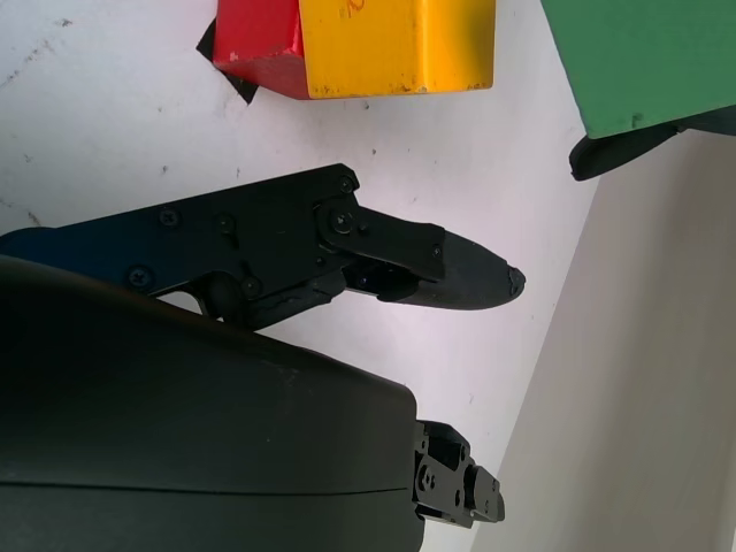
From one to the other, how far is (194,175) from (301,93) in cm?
5.7

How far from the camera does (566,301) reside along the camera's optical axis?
762 mm

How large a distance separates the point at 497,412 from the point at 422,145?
38.7 cm

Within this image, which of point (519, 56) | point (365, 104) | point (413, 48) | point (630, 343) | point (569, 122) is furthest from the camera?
point (630, 343)

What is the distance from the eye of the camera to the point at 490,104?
0.368 m

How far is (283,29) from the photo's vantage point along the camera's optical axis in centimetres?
14.2

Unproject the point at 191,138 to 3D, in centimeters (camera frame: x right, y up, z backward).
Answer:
(-7.0, 5.2, -17.0)

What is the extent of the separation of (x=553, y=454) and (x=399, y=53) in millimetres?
752

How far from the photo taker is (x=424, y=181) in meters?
0.311

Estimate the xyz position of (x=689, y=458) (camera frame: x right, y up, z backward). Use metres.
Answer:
(0.505, -0.294, -0.725)

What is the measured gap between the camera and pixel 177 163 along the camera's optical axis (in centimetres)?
16.8

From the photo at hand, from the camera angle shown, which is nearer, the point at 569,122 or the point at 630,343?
the point at 569,122

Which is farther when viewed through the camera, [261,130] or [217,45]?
[261,130]

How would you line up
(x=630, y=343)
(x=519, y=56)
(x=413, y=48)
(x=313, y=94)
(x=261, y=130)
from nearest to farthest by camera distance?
(x=413, y=48)
(x=313, y=94)
(x=261, y=130)
(x=519, y=56)
(x=630, y=343)

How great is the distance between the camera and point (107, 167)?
0.487 ft

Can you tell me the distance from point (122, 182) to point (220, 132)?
0.043 m

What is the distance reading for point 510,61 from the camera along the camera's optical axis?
38.0cm

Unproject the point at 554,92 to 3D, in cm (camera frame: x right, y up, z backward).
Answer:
(19.3, 20.1, -48.9)

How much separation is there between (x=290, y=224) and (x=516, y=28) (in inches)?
14.85

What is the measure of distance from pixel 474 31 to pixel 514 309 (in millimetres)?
431

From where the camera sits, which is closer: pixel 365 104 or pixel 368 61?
pixel 368 61

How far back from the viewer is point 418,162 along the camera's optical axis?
29.9cm

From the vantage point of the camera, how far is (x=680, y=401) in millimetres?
777
